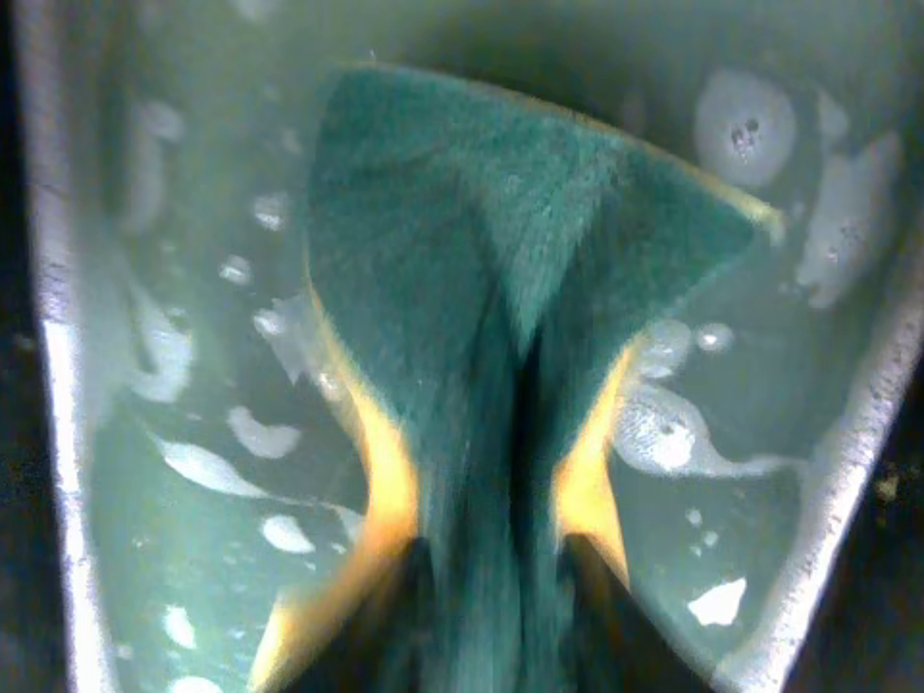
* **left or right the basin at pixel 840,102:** right
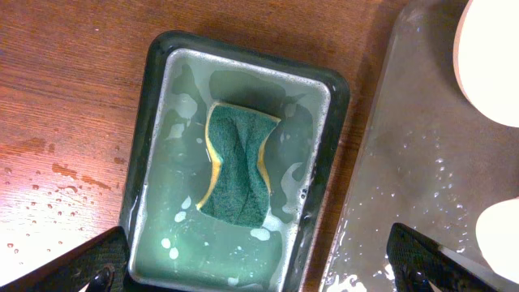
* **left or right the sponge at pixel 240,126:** left
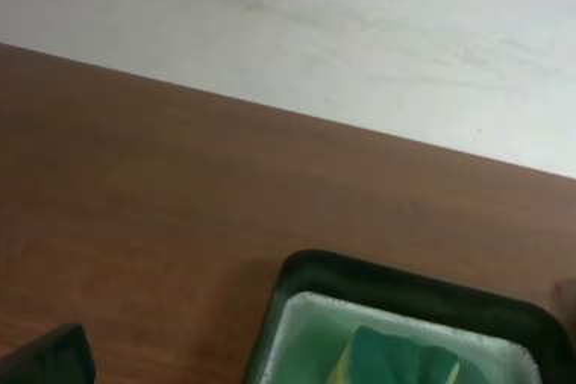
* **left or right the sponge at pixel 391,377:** right
